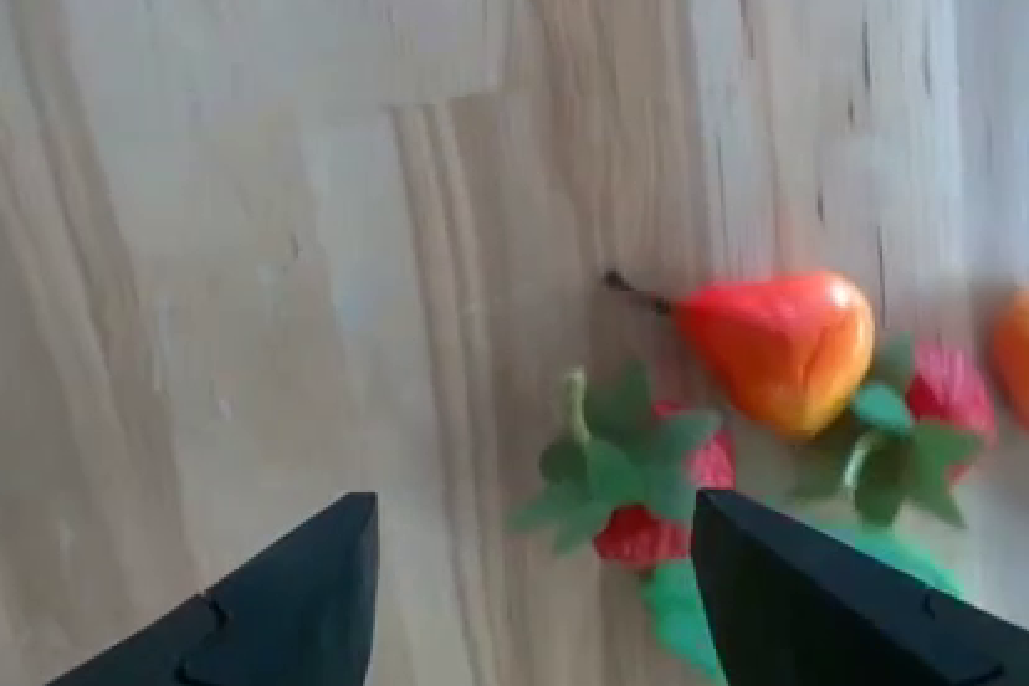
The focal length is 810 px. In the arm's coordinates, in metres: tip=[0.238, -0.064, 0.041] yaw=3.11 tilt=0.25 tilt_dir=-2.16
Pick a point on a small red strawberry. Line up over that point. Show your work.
Small red strawberry: at (637, 453)
Where the gripper would land: (488, 429)
Gap right in the image ≈ 0.023 m
Gap up in the image ≈ 0.000 m
Image right, in the arm's axes = (cos(yaw), sin(yaw)) = (cos(3.11), sin(3.11)) = (-1.000, 0.032)
Image up, in the arm's axes = (-sin(yaw), cos(yaw)) = (-0.032, -1.000)
Move = gap right × image right + gap up × image up = 0.023 × (-1.000, 0.032) + 0.000 × (-0.032, -1.000) = (-0.023, 0.001) m
New position = tip + move = (0.238, -0.064) + (-0.023, 0.001) = (0.215, -0.063) m
Distance to move = √((-0.023)² + 0.001²) = 0.023 m
Lined up before the move (within 0.02 m)? 0.023 ≥ 0.02, so no
